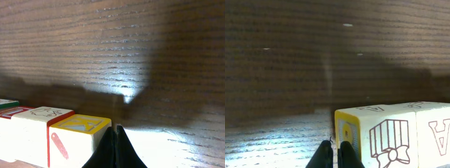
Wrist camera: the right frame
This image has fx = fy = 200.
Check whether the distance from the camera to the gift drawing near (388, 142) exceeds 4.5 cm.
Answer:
Yes.
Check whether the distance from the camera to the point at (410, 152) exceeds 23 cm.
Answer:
No.
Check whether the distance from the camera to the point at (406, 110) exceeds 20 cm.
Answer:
No.
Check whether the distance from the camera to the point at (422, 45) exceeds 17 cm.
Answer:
No.
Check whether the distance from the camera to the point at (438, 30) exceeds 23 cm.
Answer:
No.
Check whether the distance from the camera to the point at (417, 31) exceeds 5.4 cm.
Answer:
Yes.
